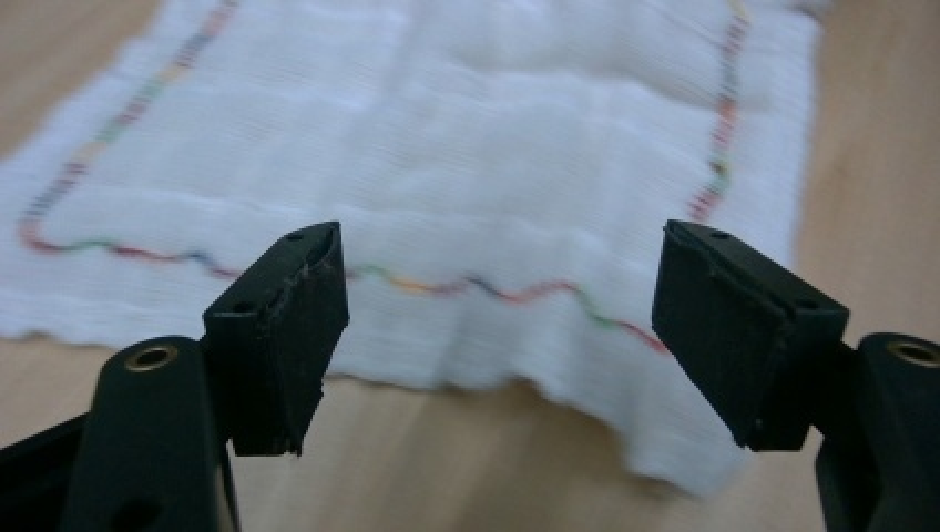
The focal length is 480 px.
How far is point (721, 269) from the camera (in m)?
0.084
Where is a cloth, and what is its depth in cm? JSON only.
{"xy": [444, 176], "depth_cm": 16.4}
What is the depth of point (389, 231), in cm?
15.6
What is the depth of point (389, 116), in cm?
17.6
